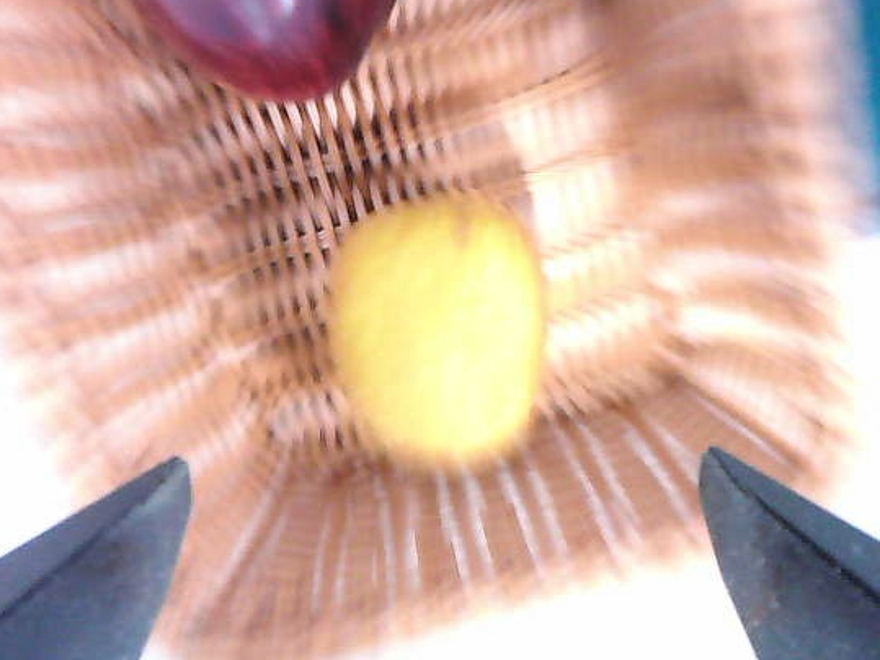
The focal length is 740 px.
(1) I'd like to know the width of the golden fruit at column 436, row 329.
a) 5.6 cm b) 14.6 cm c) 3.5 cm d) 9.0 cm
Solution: a)
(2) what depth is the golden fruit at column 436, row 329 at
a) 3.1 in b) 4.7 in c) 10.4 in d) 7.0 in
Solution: d)
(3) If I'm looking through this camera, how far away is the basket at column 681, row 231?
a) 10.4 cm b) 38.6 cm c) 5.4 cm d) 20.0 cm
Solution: d)
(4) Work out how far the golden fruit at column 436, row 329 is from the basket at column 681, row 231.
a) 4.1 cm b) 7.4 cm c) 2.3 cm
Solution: b)
